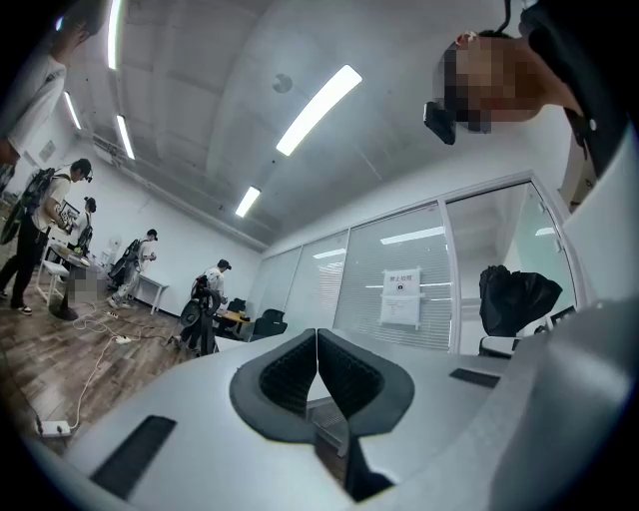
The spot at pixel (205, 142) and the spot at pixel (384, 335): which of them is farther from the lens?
The spot at pixel (205, 142)
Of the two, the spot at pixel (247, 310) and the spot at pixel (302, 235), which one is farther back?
The spot at pixel (247, 310)
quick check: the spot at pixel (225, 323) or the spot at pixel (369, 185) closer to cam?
The spot at pixel (369, 185)
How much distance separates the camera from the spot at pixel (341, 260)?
1.79 meters
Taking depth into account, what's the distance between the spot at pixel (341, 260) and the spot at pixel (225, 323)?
2.89 meters
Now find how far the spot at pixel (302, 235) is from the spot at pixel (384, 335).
2.27 meters
